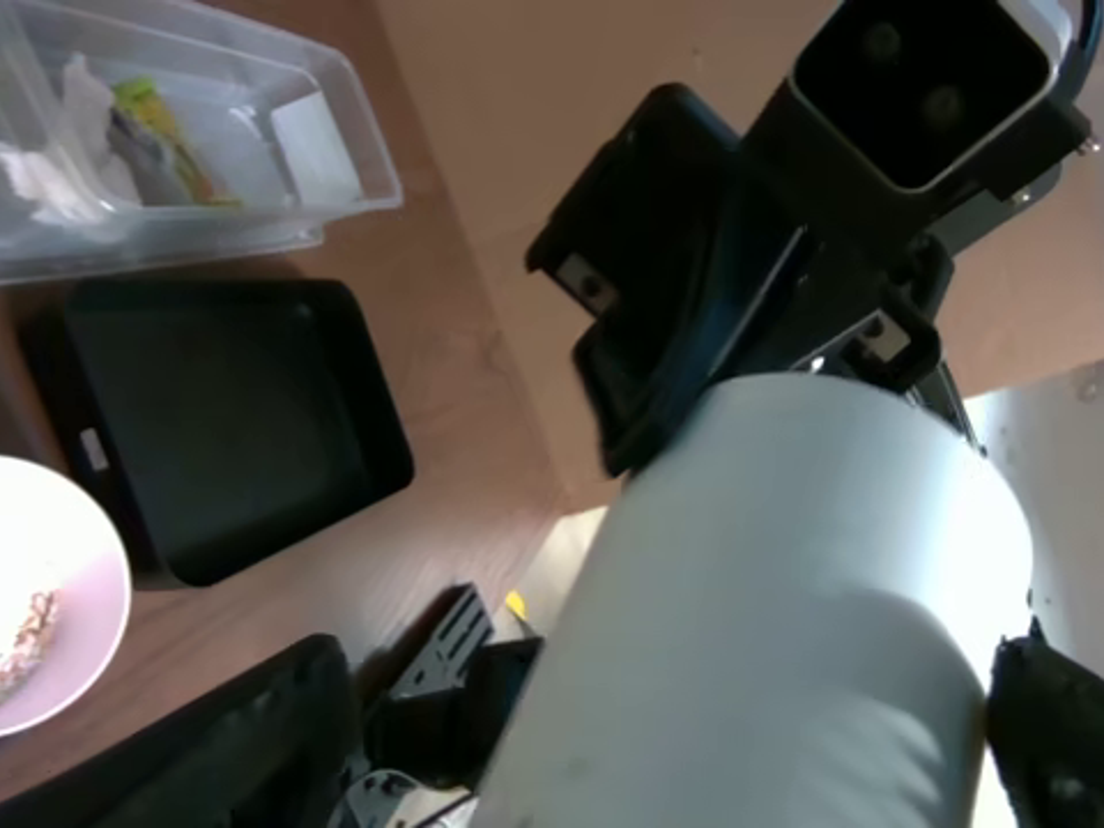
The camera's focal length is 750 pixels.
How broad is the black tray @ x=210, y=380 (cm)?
19.7
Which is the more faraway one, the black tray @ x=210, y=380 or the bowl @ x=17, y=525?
black tray
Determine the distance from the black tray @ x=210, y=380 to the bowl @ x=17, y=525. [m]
0.188
